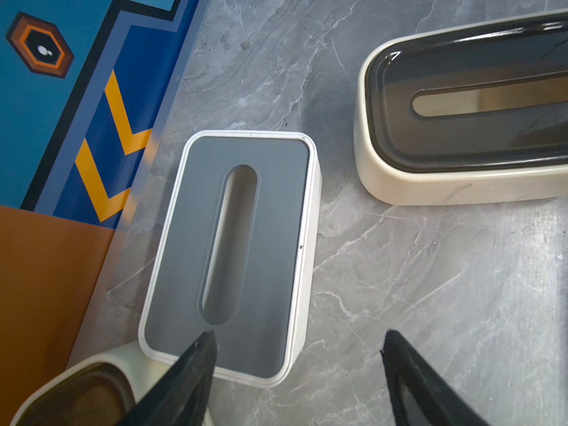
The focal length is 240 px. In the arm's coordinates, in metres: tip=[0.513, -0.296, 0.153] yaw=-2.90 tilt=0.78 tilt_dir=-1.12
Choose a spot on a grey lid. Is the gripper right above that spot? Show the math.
Grey lid: at (252, 261)
Going straight down, the gripper lands at: (331, 309)
Gap right in the picture ≈ -0.054 m
Gap up in the picture ≈ 0.038 m
Picture right, in the arm's axes = (cos(yaw), sin(yaw)) = (cos(-2.90), sin(-2.90)) = (-0.971, -0.239)
Picture up, in the arm's axes = (-sin(yaw), cos(yaw)) = (0.239, -0.971)
Move = gap right × picture right + gap up × picture up = -0.054 × (-0.971, -0.239) + 0.038 × (0.239, -0.971) = (0.062, -0.024) m
New position = tip + move = (0.513, -0.296) + (0.062, -0.024) = (0.575, -0.320) m
Length of the move = √(0.062² + (-0.024)²) = 0.066 m
Lined up (within 0.02 m)? 0.066 ≥ 0.02, so no
